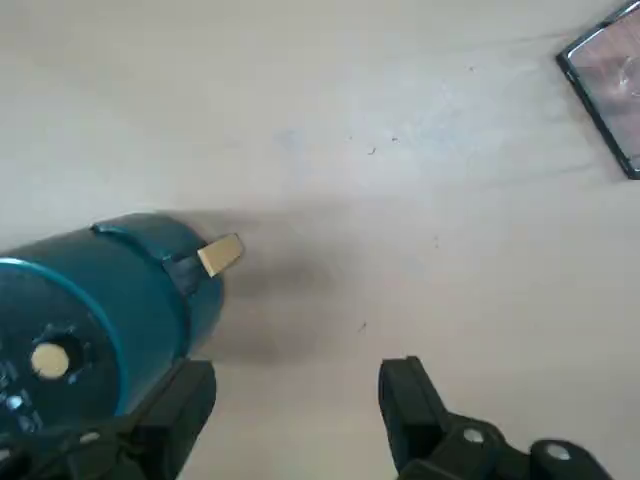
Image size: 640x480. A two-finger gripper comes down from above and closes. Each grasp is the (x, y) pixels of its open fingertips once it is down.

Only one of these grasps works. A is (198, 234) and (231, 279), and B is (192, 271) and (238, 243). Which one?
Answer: A

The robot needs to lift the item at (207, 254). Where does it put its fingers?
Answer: [[206, 240], [221, 274]]

